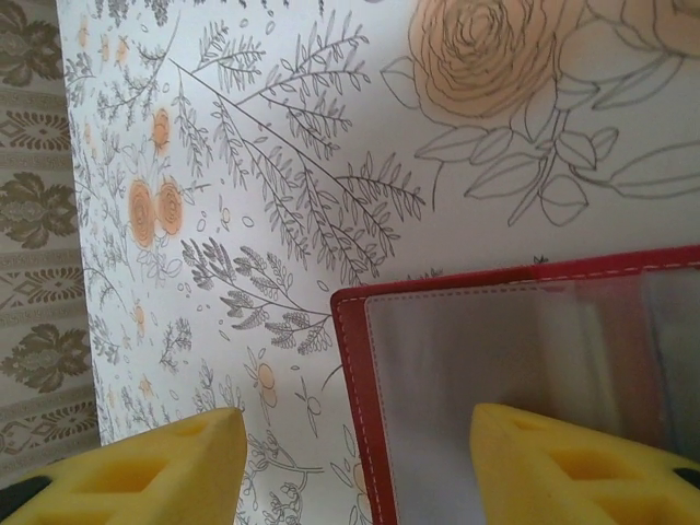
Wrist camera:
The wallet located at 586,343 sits 5 cm from the gripper's fingertips.
